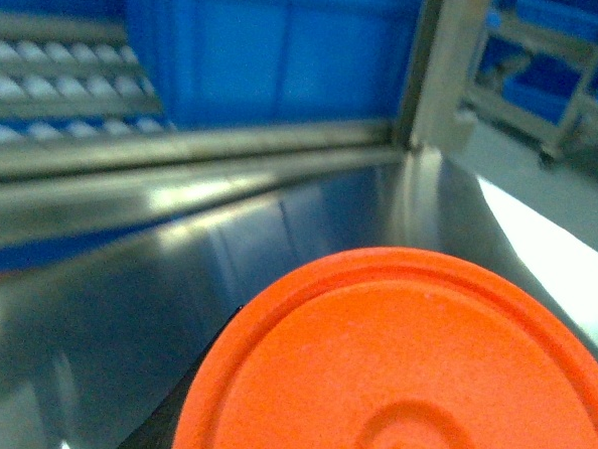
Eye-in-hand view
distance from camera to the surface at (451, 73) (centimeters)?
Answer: 48.7 cm
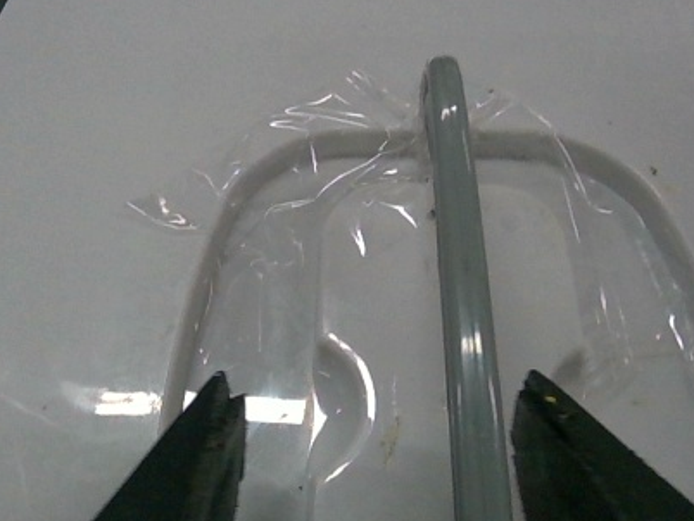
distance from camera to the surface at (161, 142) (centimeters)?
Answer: 15.2 cm
